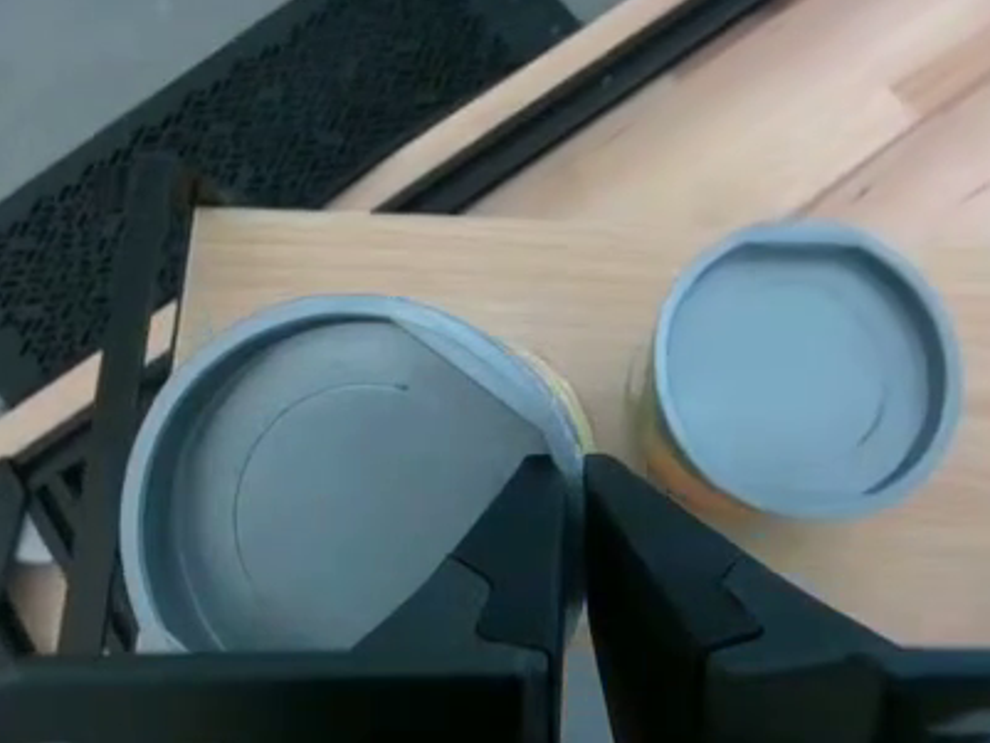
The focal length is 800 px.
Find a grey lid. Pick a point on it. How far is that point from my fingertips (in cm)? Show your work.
Where the fingertips would meet: pixel (570, 493), depth: about 11.0 cm
Grey lid: pixel (317, 482), depth: about 11.8 cm
Forward = object depth - fingertip depth = 11.8 - 11.0 = 0.8 cm
Right of the fingertips: about -3.7 cm
Down from the fingertips: about 0.0 cm
Distance = sqrt(forward^2 + right^2 + down^2) = sqrt(0.8^2 + (-3.7)^2 + 0.0^2) = 3.8 cm
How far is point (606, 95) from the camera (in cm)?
39.2
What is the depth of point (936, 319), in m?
0.17
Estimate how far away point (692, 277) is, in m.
0.17
